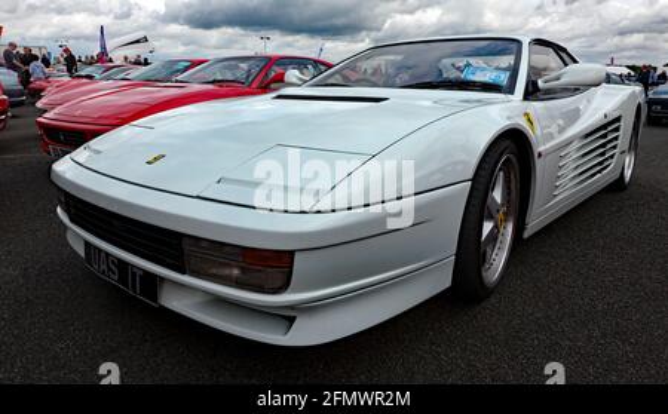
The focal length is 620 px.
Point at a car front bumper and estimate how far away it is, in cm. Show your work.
Location: (322, 247)
Edge pixels: (67, 232), (450, 279)
Apparent size = √((450 - 67)² + (279 - 232)²) = 386 px
Physical size ≈ 160.8 cm
Distance from the camera = focal length × physical size / apparent size = 620 × 160.8 / 386 = 258.3 cm
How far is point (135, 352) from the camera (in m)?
2.912
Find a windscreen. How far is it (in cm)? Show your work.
Location: (432, 66)
Edge pixels: (308, 85), (518, 61)
Apparent size = √((518 - 308)² + (85 - 61)²) = 211 px
Physical size ≈ 136.4 cm
Distance from the camera = focal length × physical size / apparent size = 620 × 136.4 / 211 = 400.8 cm
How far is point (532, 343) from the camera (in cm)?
302.0
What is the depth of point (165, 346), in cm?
295.9
